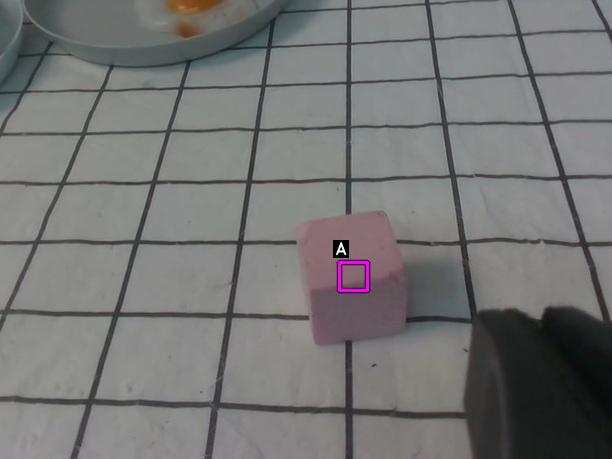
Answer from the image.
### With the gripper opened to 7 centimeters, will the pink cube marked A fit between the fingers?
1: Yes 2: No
1

